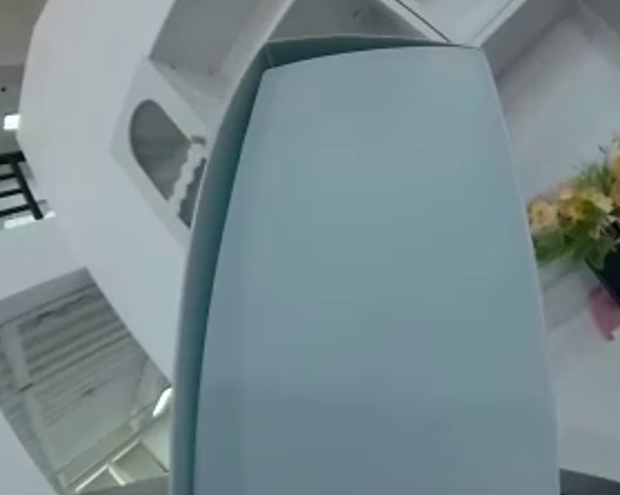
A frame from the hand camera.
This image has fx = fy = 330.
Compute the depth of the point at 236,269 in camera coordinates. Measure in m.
0.084 metres

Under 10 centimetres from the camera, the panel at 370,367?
Yep

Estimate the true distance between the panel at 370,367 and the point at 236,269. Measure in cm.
4.0 centimetres

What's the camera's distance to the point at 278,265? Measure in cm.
8.1 centimetres

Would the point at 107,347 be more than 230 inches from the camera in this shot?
Nope

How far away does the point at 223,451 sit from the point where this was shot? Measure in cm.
6.7 centimetres

